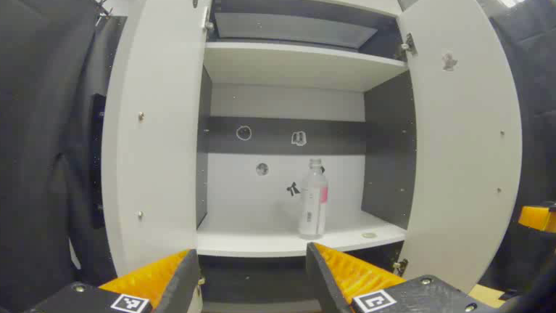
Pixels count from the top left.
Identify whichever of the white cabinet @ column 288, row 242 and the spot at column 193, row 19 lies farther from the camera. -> white cabinet @ column 288, row 242
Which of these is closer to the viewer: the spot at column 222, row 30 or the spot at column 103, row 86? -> spot at column 222, row 30
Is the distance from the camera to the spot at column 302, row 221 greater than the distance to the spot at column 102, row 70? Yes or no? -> no
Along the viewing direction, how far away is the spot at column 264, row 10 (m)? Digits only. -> 0.491
